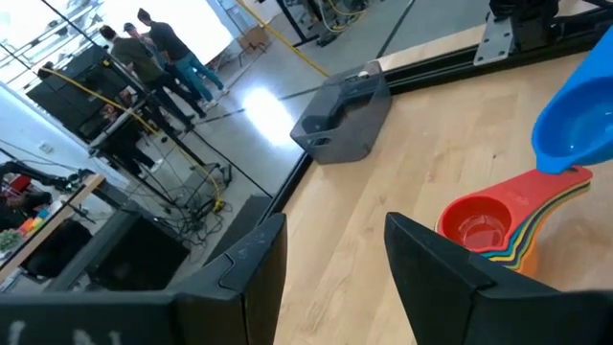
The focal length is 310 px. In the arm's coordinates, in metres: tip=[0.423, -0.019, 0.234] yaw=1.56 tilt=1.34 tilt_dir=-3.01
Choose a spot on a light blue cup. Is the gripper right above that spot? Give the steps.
Light blue cup: pixel (573, 126)
Where the gripper would land: below the image
Error right in the image: about 0.124 m
Error up in the image: about 0.086 m
Image right, in the arm's axes = (cos(yaw), sin(yaw)) = (cos(1.56), sin(1.56)) = (0.011, 1.000)
Image up, in the arm's axes = (-sin(yaw), cos(yaw)) = (-1.000, 0.011)
Move = error right * image right + error up * image up = 0.124 * (0.011, 1.000) + 0.086 * (-1.000, 0.011) = (-0.085, 0.125) m
Goal = tip + move = (0.423, -0.019) + (-0.085, 0.125) = (0.338, 0.106) m
Length of the move = sqrt((-0.085)^2 + 0.125^2) = 0.151 m
Lined up (within 0.02 m)? 0.151 >= 0.02, so no
